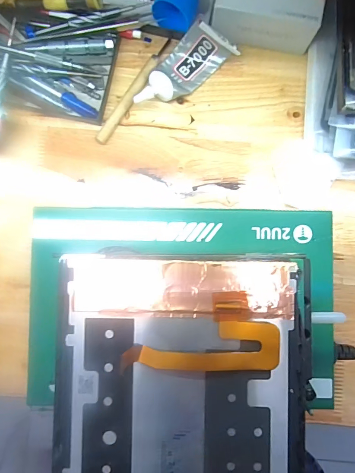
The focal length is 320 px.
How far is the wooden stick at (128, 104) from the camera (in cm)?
32.9
